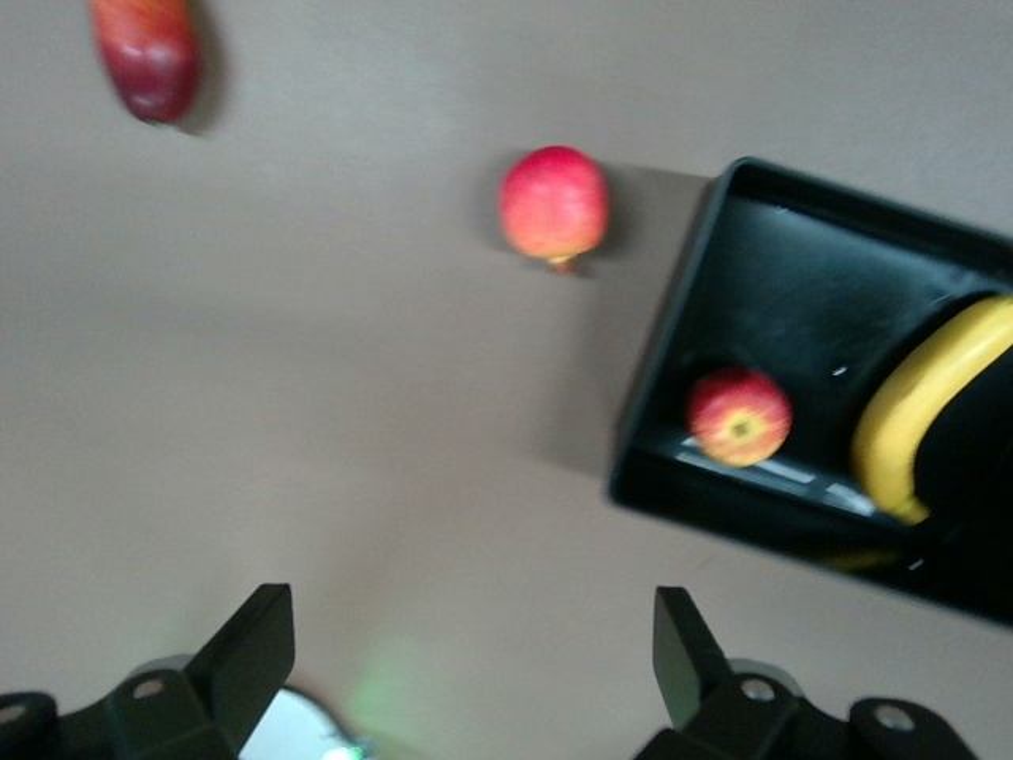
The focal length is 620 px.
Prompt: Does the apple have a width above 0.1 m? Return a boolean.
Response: False

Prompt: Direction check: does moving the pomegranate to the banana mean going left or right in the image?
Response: Right.

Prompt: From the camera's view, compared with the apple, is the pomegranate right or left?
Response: Left.

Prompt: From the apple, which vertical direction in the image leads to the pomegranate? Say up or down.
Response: Up.

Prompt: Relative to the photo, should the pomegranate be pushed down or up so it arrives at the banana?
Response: Down.

